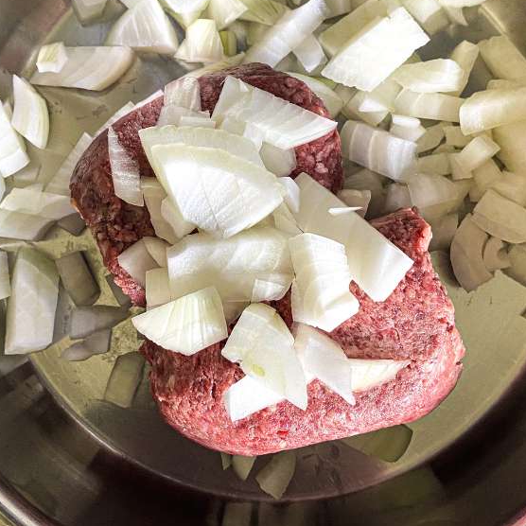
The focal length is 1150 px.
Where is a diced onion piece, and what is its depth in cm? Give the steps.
Position in the image: (215, 186)
Edges: (148, 155), (271, 210)
Apparent size = sqrt((271 - 148)^2 + (210 - 155)^2) = 135 px
Physical size ≈ 4.9 cm
Depth = focal length * physical size / apparent size = 1150 * 4.9 / 135 = 41.7 cm
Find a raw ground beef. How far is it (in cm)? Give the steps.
Position in the image: (359, 339)
Edges: (174, 427), (452, 316)
Apparent size = sqrt((452 - 174)^2 + (427 - 316)^2) = 299 px
Physical size ≈ 11.2 cm
Depth = focal length * physical size / apparent size = 1150 * 11.2 / 299 = 43.1 cm
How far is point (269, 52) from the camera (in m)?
0.489
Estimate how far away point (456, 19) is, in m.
0.501
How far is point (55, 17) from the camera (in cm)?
50.8
